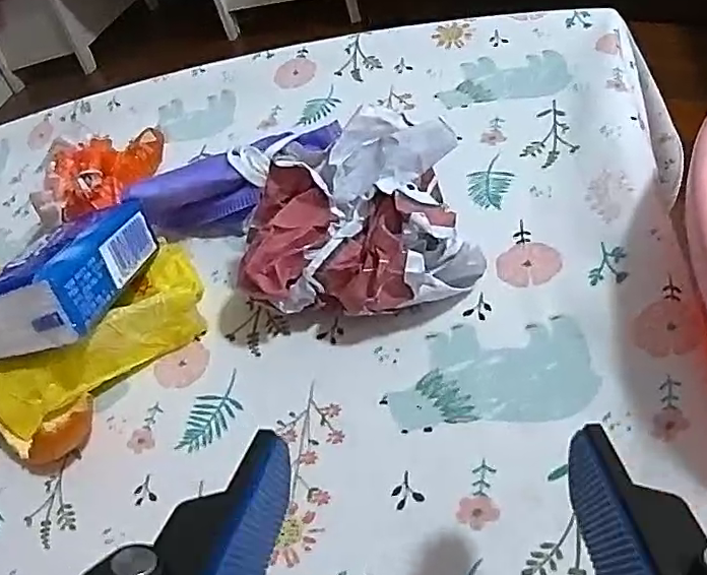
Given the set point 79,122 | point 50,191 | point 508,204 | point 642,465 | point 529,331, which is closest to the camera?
point 642,465

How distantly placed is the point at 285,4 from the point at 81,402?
1.620 m

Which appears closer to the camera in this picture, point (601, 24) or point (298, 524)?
point (298, 524)

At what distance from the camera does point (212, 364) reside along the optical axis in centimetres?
21.9

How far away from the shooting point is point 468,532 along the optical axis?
0.510 feet

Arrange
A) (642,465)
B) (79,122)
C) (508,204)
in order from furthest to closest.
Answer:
(79,122), (508,204), (642,465)

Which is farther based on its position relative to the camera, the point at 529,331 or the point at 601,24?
the point at 601,24

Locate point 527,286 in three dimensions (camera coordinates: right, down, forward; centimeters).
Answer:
(5.8, 0.0, 20.4)

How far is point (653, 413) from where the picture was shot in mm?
157

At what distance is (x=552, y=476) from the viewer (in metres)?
0.159

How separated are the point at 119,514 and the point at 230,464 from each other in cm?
4.3

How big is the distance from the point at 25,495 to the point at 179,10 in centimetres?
195.3

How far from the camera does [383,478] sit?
0.173 meters

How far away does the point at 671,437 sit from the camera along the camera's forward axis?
0.493 ft

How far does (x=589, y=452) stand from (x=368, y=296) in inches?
4.03

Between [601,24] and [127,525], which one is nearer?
[127,525]

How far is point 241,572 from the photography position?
0.087 m

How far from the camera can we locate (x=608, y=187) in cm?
21.7

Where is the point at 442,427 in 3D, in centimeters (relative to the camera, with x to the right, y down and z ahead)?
(2.6, 4.1, 17.9)

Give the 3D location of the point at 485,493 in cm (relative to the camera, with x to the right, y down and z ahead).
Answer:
(3.5, 5.6, 16.2)

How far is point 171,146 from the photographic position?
0.323 m

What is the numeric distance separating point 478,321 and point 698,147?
9.2cm

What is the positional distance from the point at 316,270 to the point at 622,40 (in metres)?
0.207
